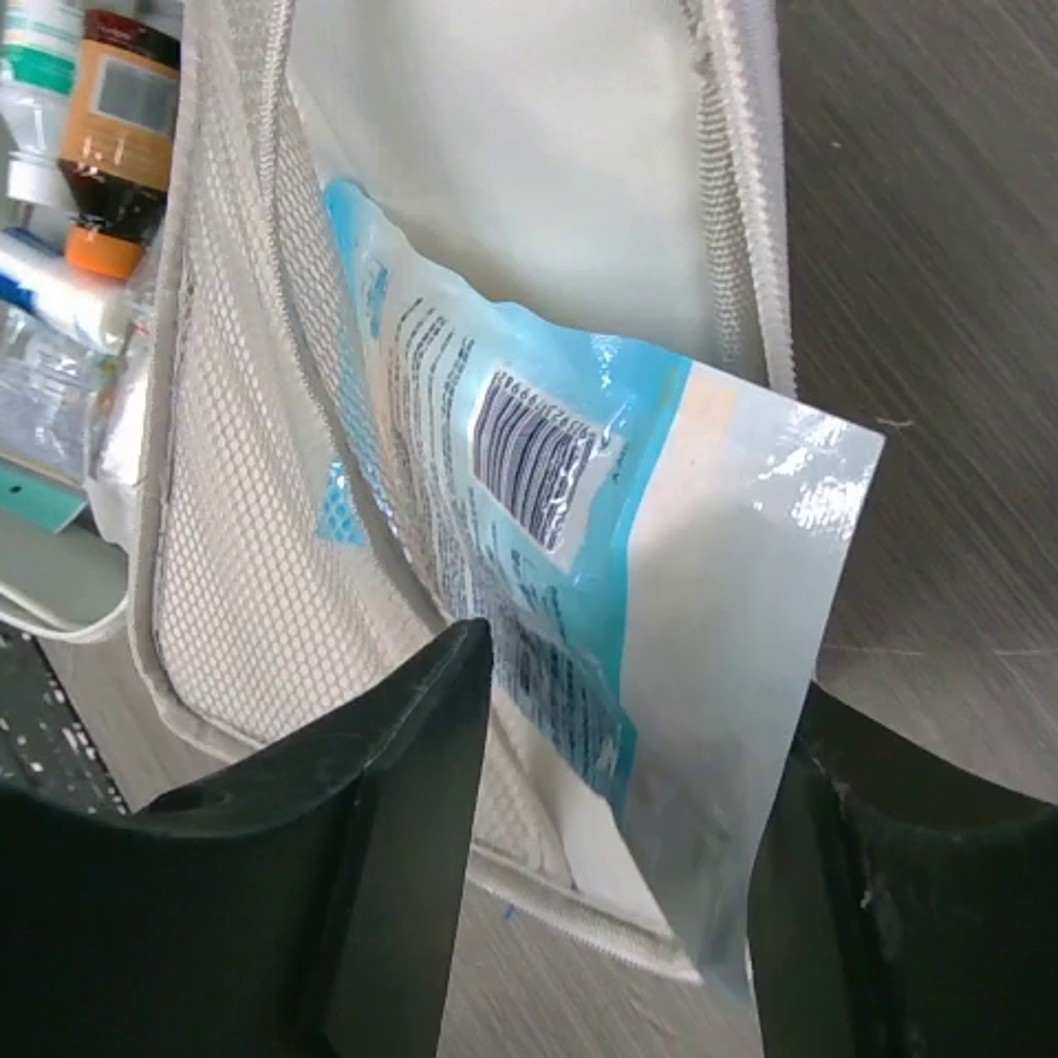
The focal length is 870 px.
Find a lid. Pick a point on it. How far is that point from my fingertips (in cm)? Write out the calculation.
Where the fingertips would meet: at (601, 642), depth ≈ 14.9 cm
Lid: at (93, 252), depth ≈ 34.4 cm
Ahead = object depth - fingertip depth = 34.4 - 14.9 = 19.5 cm
Right of the fingertips ≈ -20.7 cm
Down from the fingertips ≈ -13.3 cm
Total distance = √(ahead² + right² + down²) = √(19.5² + (-20.7)² + (-13.3)²) = 31.4 cm
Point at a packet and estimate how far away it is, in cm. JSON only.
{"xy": [642, 512], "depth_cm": 11.1}
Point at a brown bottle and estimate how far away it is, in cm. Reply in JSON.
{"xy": [113, 159], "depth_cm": 32.8}
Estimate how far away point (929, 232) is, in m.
0.301
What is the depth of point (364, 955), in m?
0.075
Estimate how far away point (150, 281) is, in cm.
34.1
